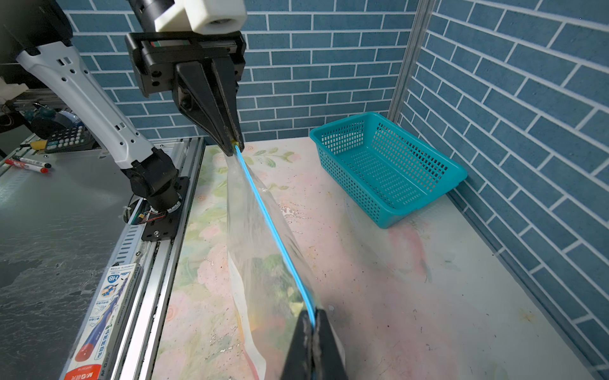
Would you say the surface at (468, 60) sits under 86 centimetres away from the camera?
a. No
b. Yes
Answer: b.
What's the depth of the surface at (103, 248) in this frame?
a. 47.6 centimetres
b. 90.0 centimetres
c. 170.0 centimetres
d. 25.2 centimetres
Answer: a.
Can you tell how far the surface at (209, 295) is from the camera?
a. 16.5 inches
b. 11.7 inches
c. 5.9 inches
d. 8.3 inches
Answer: a.
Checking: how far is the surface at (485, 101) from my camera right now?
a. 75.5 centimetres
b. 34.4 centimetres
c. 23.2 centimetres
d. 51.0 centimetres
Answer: d.
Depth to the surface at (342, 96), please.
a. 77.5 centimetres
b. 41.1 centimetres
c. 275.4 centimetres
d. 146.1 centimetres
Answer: a.
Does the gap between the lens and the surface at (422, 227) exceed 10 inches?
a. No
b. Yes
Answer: b.
